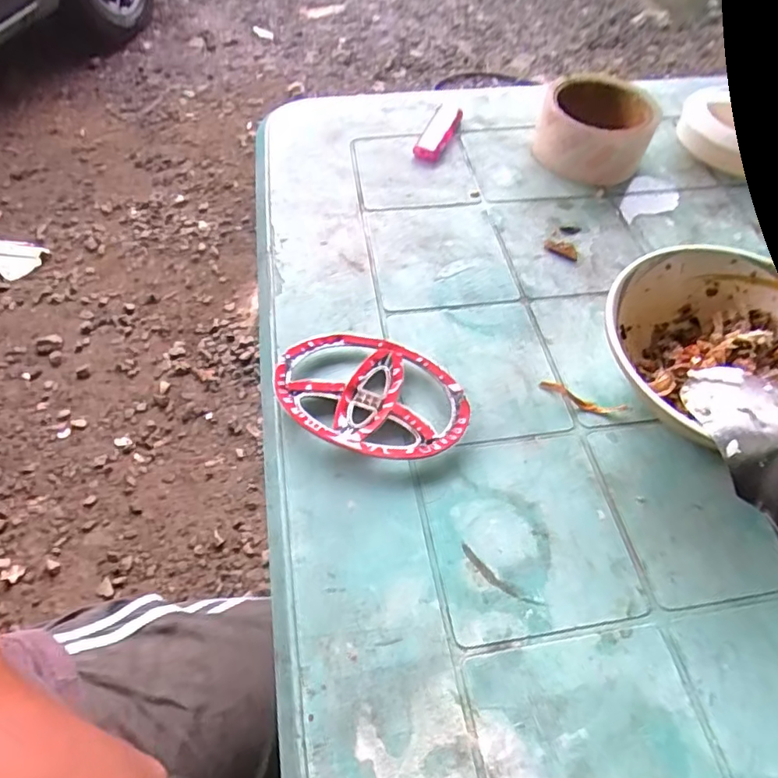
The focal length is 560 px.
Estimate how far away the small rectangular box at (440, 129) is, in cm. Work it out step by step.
Edge pixels: (456, 105), (420, 161)
Real size ≈ 5.9 cm
Apparent size = √((456 − 420)² + (161 − 105)²) = 67 px
Depth = focal length × real size / apparent size = 560 × 5.9 / 67 = 49.3 cm
